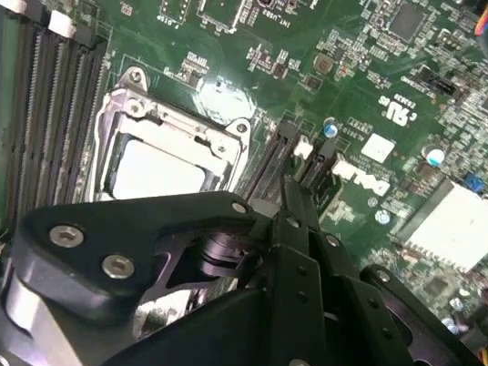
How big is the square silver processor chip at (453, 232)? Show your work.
Physical size ~ 4.2 cm
Edge pixels: (433, 256), (484, 198)
Apparent size = sqrt((484 - 433)**2 + (256 - 198)**2) = 77 px
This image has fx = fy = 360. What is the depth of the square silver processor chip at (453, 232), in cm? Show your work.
Depth = focal length * physical size / apparent size = 360 * 4.2 / 77 = 19.6 cm
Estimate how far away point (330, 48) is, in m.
0.16
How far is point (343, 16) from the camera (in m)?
0.15
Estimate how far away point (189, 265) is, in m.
0.11
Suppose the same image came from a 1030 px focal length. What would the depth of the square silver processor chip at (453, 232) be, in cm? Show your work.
Depth = focal length * physical size / apparent size = 1030 * 4.2 / 77 = 56.2 cm
